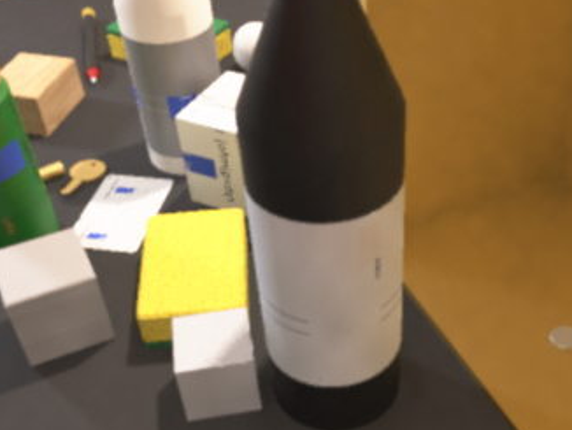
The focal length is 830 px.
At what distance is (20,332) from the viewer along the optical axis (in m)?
0.50

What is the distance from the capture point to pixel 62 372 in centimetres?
51.5

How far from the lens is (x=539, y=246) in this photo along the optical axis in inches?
22.18

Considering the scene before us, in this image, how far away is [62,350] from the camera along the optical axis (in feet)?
1.72

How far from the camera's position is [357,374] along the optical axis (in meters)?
0.43

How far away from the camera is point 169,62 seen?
24.19 inches

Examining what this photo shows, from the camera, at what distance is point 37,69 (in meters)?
0.74

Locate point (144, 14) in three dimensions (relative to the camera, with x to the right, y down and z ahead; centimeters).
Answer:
(-9.3, -13.2, 59.6)

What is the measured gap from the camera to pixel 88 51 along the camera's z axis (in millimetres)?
816

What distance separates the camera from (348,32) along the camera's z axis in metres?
0.34
